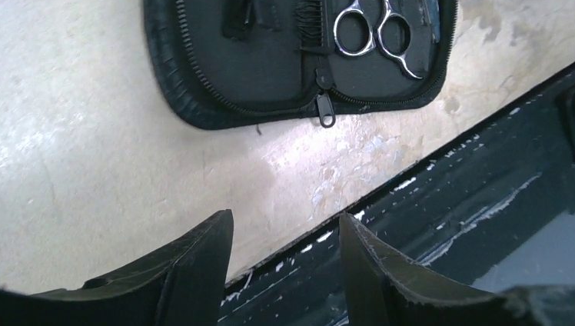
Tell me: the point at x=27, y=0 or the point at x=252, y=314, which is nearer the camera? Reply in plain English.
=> The point at x=27, y=0, by the look of it.
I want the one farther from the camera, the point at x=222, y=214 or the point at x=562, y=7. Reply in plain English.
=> The more distant is the point at x=562, y=7.
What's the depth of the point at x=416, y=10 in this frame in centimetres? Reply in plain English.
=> 20 centimetres from the camera.
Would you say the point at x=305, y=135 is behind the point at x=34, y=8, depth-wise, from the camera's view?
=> yes
